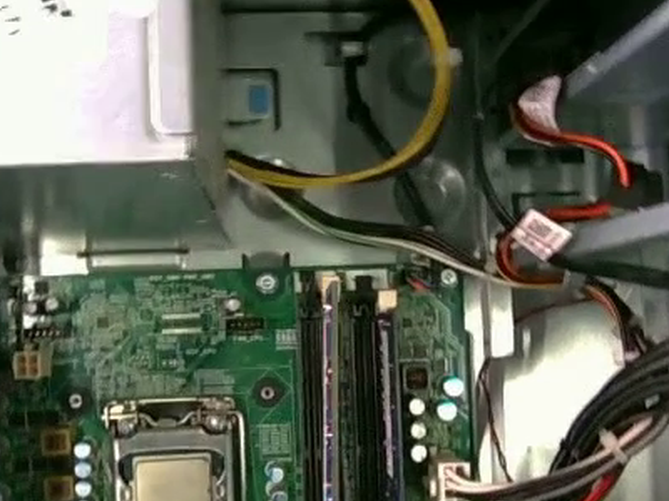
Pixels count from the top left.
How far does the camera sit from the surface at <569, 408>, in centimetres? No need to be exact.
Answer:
It's roughly 28 centimetres from the lens.
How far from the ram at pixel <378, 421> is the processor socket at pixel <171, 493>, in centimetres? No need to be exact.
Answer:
Roughly 8 centimetres in a straight line.
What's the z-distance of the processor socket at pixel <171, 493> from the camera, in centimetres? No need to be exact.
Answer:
About 24 centimetres.
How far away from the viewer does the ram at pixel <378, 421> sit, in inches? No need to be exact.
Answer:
Maybe 10 inches.
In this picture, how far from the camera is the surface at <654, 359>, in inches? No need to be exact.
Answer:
Estimated at 8 inches.
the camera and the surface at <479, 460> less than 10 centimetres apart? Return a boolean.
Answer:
False
